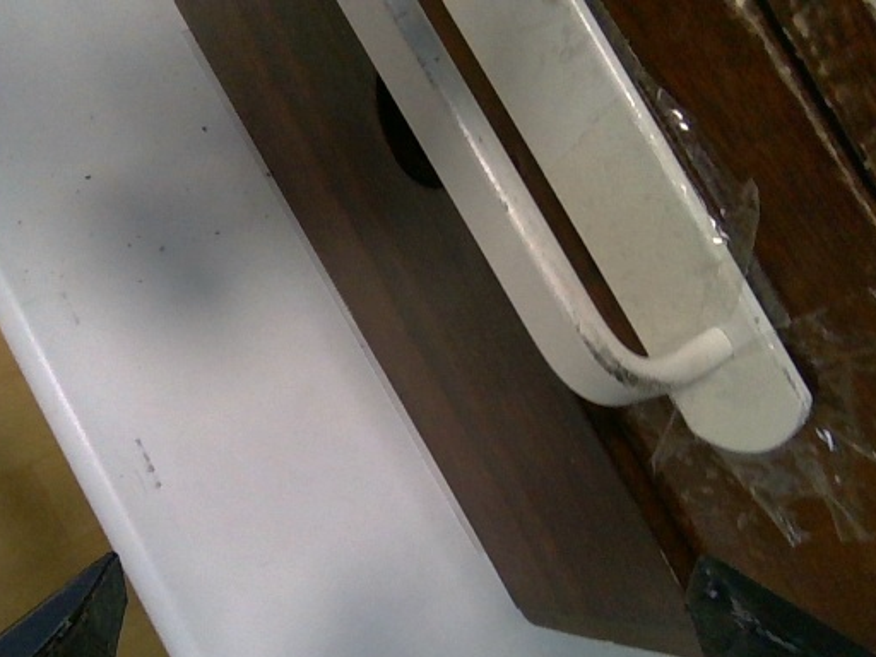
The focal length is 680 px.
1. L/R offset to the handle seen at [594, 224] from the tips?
0.049 m to the right
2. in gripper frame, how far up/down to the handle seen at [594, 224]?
0.032 m up
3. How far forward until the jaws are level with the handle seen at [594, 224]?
0.076 m
